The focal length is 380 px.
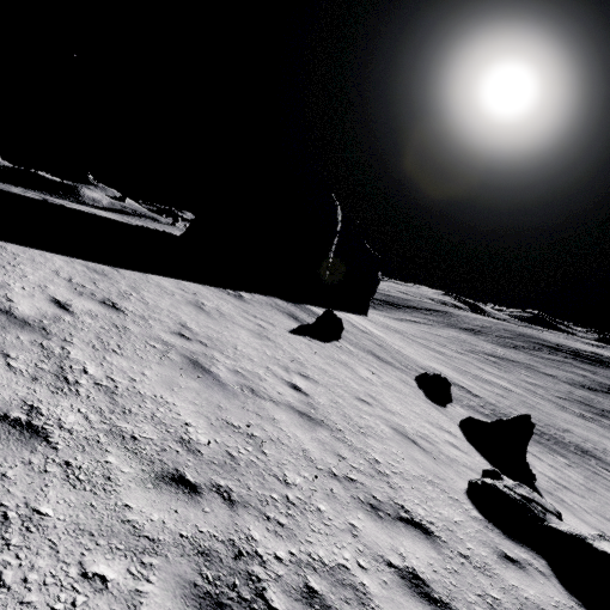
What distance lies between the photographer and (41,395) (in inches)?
135

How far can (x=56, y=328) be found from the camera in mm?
4915

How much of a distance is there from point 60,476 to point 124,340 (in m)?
3.18

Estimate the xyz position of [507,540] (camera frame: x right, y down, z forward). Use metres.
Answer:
(2.73, 3.19, 5.21)

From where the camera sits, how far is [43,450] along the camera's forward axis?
9.25 feet

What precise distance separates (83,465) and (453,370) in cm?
2523

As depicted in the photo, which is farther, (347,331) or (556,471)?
(347,331)

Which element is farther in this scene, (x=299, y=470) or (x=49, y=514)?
(x=299, y=470)

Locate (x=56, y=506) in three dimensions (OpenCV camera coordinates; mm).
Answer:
(-1655, 1348, 2415)

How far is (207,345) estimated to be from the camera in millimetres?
7200

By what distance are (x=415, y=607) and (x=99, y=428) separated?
313 centimetres

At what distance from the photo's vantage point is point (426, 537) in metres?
4.28

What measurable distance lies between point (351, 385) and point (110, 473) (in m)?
6.89

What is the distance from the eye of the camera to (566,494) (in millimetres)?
9549

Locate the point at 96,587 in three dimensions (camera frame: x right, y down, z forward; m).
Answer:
(-1.18, 1.61, 2.05)

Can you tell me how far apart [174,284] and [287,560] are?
9.33 meters

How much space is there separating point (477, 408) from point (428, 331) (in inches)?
1282

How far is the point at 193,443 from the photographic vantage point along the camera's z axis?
388 cm

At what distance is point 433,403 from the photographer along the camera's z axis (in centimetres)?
1268

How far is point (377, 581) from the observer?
3.21 metres

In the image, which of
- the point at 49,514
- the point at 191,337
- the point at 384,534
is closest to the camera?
the point at 49,514

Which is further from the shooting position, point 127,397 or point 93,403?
point 127,397

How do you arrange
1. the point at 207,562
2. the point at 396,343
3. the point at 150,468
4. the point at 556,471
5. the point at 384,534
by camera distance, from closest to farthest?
the point at 207,562 → the point at 150,468 → the point at 384,534 → the point at 556,471 → the point at 396,343
